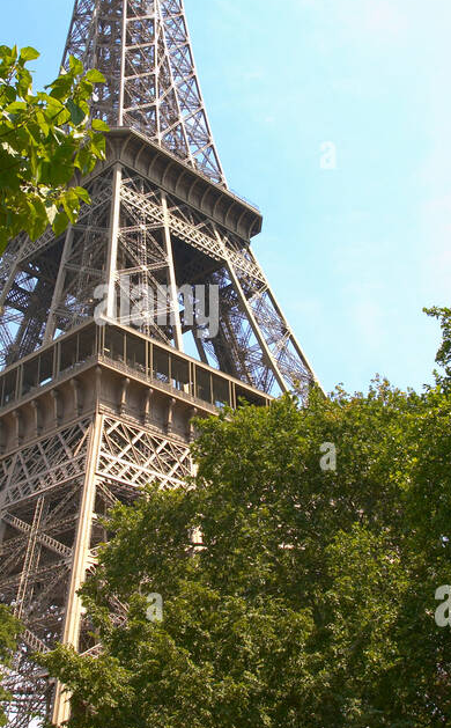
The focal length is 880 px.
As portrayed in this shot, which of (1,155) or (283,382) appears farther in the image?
(283,382)

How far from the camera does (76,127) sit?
19.2ft

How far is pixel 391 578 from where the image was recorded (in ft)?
82.3

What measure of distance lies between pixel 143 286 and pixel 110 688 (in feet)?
85.4

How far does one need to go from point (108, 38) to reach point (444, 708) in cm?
4641

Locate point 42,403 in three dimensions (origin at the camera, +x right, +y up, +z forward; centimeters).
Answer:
(-766, -163, 3639)

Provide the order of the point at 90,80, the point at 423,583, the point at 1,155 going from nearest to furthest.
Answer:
the point at 1,155 → the point at 90,80 → the point at 423,583

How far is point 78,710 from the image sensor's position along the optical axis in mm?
16712

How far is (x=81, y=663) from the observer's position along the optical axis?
16.1 m

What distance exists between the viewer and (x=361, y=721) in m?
19.2

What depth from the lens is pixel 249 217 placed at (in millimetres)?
50416

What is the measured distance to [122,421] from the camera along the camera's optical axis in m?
34.0

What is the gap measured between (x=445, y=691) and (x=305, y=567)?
6018 millimetres

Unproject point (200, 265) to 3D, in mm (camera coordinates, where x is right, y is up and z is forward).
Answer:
(-1429, 5462, 49052)

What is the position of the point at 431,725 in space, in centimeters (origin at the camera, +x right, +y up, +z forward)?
(508, -894, 2242)

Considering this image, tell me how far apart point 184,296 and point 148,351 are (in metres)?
10.9

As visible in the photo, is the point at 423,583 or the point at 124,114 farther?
the point at 124,114

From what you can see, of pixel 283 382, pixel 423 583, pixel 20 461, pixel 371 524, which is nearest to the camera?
pixel 423 583

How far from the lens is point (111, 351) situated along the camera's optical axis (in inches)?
1416

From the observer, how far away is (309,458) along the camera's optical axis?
29615mm

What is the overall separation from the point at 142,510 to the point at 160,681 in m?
12.1

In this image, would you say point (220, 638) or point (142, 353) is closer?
point (220, 638)

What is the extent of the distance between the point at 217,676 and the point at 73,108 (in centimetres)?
1256
